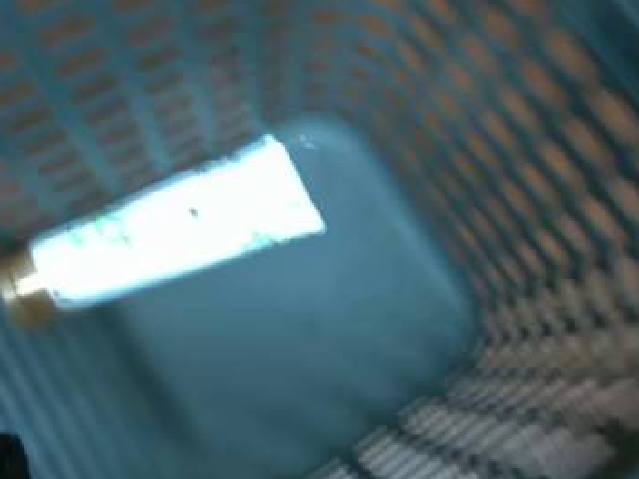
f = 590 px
Prompt: Estimate the real-world distance between the spot at pixel (429,320) and the spot at pixel (142,6).
Response: Around 27.5 cm

Prompt: Depth estimate for the spot at pixel (369,196), please.
Response: Around 45.0 cm

Prompt: What's the camera depth reading for the spot at pixel (75,427)?
Response: Around 38.5 cm

Prompt: Which is closer to the camera if you compare the spot at pixel (563,251) and the spot at pixel (429,320)?
Response: The spot at pixel (563,251)

Prompt: How far is the spot at pixel (371,153) from me, looking through this camera?
Response: Around 45.4 cm

